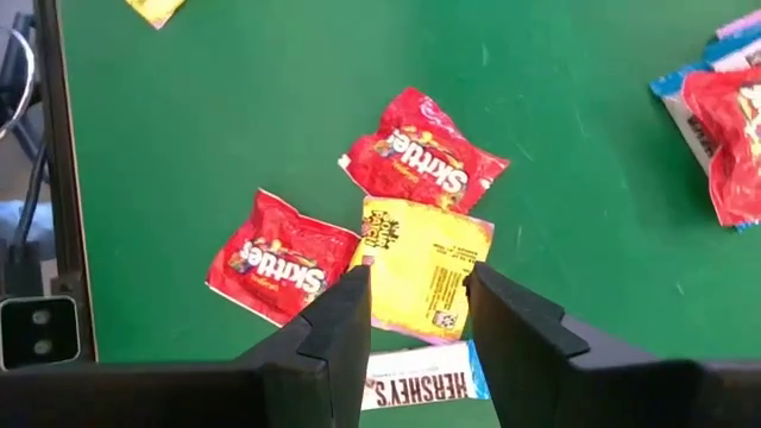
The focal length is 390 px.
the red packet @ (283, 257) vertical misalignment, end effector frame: down 5.2 centimeters
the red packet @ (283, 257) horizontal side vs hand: left
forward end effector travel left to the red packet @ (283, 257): 11.7 centimeters
